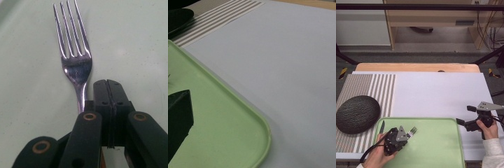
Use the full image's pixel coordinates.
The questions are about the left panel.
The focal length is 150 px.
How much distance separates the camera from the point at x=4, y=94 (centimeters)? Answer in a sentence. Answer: It's 12.2 centimetres away.
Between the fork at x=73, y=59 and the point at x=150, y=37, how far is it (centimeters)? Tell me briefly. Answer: About 6.5 centimetres apart.
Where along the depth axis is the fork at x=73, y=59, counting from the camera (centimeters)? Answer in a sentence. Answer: The depth is 12.2 centimetres.
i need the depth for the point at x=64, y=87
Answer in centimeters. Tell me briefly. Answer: Somewhere near 11.8 centimetres.
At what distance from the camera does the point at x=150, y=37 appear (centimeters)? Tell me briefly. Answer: Approximately 12.0 centimetres.
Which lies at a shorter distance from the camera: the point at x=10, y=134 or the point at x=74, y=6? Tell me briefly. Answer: The point at x=10, y=134, I think.
